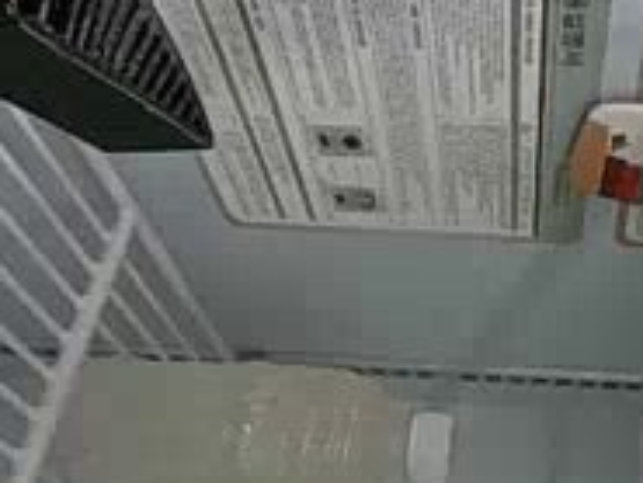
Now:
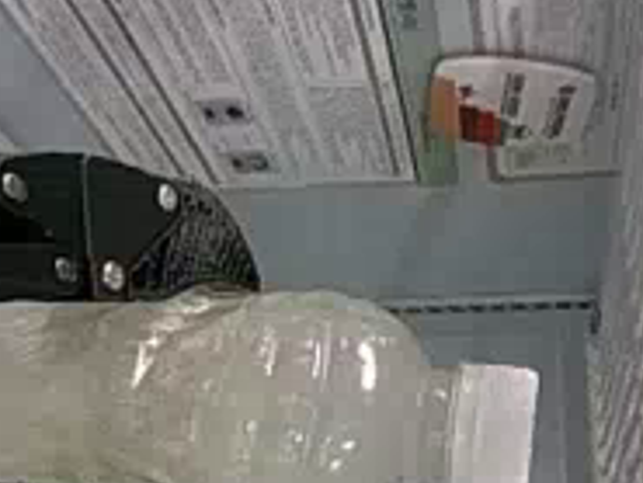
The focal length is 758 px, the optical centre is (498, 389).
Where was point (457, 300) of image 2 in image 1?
[542, 371]
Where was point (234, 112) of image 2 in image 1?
[351, 143]
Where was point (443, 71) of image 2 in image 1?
[598, 116]
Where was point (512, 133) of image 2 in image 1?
out of view
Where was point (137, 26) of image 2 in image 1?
[267, 37]
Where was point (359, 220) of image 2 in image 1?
[459, 274]
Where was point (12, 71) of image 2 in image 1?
hidden
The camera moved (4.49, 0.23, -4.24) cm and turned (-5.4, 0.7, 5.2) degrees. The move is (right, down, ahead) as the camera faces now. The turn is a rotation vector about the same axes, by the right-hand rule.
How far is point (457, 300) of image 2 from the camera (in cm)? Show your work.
In image 1: (542, 371)
Lens distortion: small
Corrected for the turn = (542, 371) rotated by (5.4, -0.7, -5.2) degrees = (528, 296)
Disparity in x = 528 - 457 = 71 px
Pixels from centre = 528 - 498 = 30 px
Depth = (focal length × move right - pixels from centre × move ahead) / disparity = (758 × 4.49 - 30 × (-4.24)) / 71 = (3403.42 - (-127.2)) / 71 = 3530.62 / 71 = 49.7 cm
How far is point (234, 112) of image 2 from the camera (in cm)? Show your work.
In image 1: (351, 143)
Lens distortion: small
Corrected for the turn = (351, 143) rotated by (5.4, -0.7, -5.2) degrees = (310, 76)
Disparity in x = 310 - 234 = 76 px
Pixels from centre = 310 - 498 = -188 px
Depth = (focal length × move right - pixels from centre × move ahead) / disparity = (758 × 4.49 - (-188) × (-4.24)) / 76 = (3403.42 - 797.12) / 76 = 2606.3 / 76 = 34.3 cm
